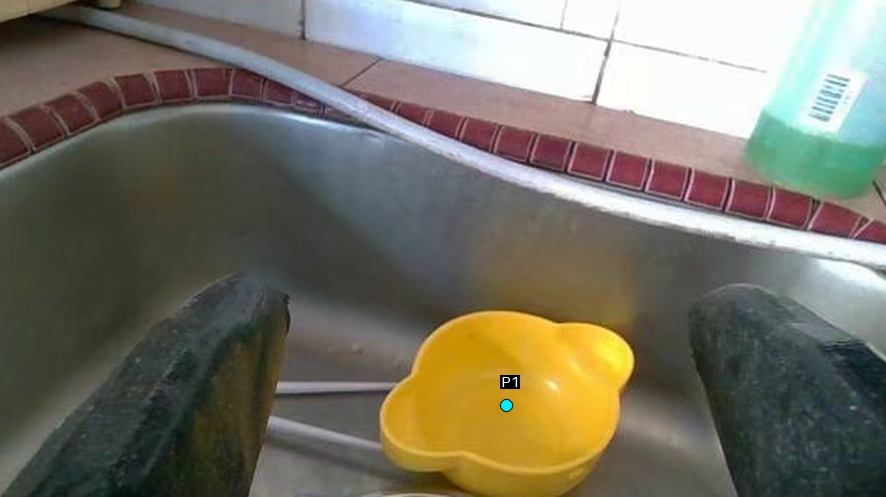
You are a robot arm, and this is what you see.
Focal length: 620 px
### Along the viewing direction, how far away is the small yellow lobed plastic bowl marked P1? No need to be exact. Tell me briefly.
It's roughly 34 centimetres from the lens.

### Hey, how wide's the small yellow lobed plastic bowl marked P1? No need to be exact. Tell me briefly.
Roughly 11 centimetres.

